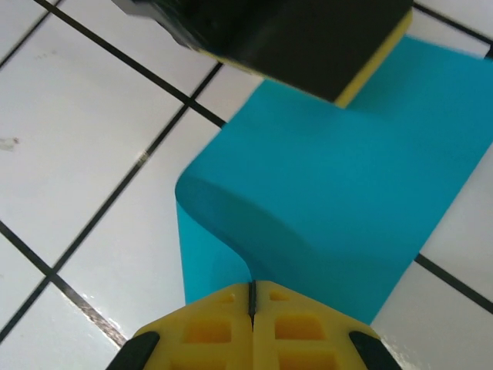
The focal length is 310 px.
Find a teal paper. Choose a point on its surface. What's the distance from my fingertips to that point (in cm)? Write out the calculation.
Where the fingertips would meet: pixel (253, 300), depth ≈ 9.3 cm
Teal paper: pixel (327, 196), depth ≈ 12.8 cm
Ahead = object depth - fingertip depth = 12.8 - 9.3 = 3.5 cm
Right of the fingertips ≈ 3.2 cm
Down from the fingertips ≈ -3.1 cm
Straight-line distance = sqrt(ahead^2 + right^2 + down^2) = sqrt(3.5^2 + 3.2^2 + (-3.1)^2) = 5.7 cm
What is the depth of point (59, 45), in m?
0.16
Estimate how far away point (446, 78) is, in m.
0.13
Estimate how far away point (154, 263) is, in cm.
13.1
